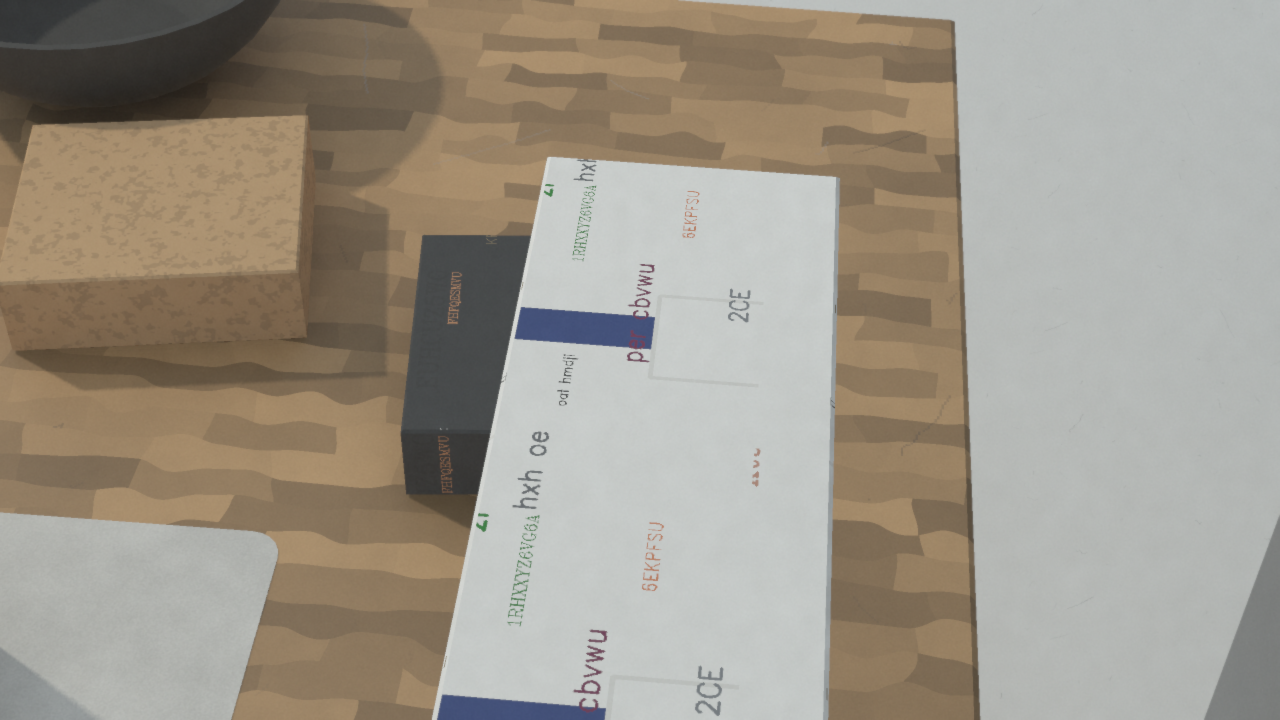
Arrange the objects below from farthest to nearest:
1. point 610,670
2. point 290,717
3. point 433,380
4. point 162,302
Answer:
point 162,302
point 433,380
point 290,717
point 610,670

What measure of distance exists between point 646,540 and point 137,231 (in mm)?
355

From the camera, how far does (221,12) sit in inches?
25.97

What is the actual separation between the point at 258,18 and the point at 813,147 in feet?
0.672

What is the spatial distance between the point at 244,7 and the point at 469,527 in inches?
8.75

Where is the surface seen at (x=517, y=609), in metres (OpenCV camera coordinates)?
(-0.019, 0.038, 0.290)

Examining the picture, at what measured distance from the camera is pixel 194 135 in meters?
0.647

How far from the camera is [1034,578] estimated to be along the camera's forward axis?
63.21 inches

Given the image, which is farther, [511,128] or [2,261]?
[511,128]

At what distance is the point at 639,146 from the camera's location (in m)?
0.695

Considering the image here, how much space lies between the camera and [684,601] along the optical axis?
292 mm

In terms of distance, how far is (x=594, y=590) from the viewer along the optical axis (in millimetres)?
293

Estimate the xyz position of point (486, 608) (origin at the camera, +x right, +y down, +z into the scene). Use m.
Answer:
(-0.023, 0.038, 0.290)

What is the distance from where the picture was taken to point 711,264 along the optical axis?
13.77 inches

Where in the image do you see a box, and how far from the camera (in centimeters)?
(160,233), 60.9 centimeters

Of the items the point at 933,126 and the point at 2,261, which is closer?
the point at 2,261

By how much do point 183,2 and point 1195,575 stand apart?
112.4 cm

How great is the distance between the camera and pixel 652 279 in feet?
1.137
